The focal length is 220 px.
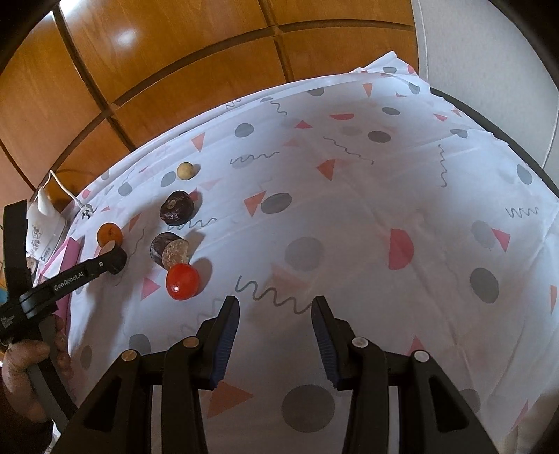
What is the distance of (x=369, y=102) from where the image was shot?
0.287 m

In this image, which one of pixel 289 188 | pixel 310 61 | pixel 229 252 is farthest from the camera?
pixel 310 61

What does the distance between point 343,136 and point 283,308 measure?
8.87 inches

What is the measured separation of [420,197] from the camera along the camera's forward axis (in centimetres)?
15.9

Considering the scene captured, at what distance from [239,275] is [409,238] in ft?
0.450

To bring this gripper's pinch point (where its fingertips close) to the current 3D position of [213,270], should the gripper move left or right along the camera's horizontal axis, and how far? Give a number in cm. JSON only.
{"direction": "left", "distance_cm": 5.3}

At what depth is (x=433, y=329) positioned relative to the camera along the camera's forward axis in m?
0.101

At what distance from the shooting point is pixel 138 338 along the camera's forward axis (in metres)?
0.153

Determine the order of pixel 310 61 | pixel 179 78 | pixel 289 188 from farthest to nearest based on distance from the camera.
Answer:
1. pixel 310 61
2. pixel 179 78
3. pixel 289 188

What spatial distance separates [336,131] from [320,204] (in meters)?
0.140

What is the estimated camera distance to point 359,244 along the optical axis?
15.3cm

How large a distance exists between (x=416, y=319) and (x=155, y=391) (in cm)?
19.2

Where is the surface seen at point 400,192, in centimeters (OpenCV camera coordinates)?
(11.5, -4.7, 16.9)

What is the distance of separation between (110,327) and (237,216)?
0.608ft

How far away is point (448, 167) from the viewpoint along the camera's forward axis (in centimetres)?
16.8

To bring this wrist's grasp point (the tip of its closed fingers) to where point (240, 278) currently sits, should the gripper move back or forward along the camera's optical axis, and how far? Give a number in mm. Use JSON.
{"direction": "forward", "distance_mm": 36}

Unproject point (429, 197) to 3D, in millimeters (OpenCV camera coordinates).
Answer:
(142, -42, 156)

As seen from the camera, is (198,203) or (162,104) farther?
(162,104)

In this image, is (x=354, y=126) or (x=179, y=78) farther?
(x=179, y=78)

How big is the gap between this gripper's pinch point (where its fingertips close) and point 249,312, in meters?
0.028

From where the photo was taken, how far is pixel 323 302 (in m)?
0.106

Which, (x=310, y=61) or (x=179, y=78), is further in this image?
(x=310, y=61)

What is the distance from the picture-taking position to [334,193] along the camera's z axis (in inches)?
7.46

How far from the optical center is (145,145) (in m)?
0.380

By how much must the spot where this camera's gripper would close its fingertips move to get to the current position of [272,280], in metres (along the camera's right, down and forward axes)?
(-0.003, -0.009, 0.027)

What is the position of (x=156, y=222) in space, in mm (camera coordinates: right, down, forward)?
(-151, -26, 245)

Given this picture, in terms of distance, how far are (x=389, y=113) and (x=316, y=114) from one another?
0.394 ft
